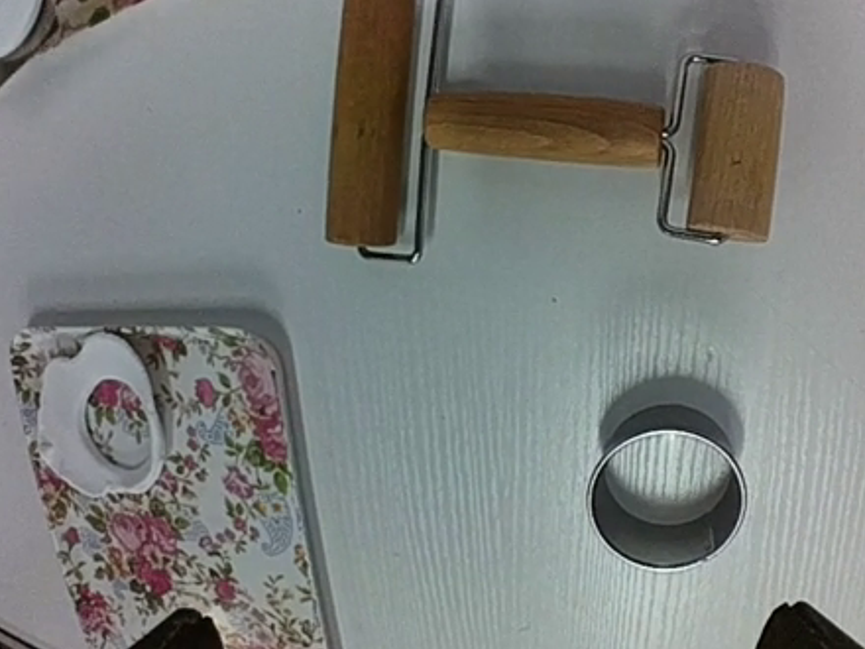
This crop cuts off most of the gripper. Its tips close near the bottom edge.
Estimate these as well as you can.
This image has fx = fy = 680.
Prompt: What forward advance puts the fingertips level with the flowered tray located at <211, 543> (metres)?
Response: 0.187 meters in the pointing direction.

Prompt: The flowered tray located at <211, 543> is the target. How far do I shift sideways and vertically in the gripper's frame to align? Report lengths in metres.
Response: The gripper should go 0.163 meters left and 0.184 meters down.

